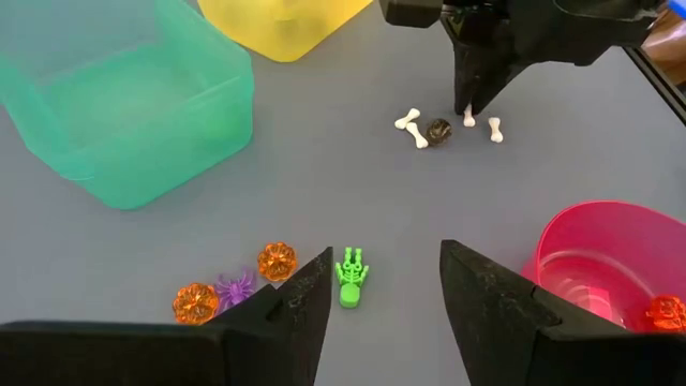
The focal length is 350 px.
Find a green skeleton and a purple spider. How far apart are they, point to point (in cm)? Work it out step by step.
Green skeleton: pixel (351, 273), depth ≈ 20.4 cm
Purple spider: pixel (234, 290), depth ≈ 19.8 cm
Difference across the image ≈ 6.7 cm
Depth difference = 20.4 - 19.8 = 0.6 cm
Straight-line distance = sqrt(difference across the image^2 + depth difference^2) = sqrt(6.7^2 + 0.6^2) = 6.7 cm
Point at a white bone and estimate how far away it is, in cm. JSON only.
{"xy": [401, 123], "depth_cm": 28.1}
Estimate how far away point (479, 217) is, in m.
0.24
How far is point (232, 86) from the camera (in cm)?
21.1
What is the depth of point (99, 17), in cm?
28.6
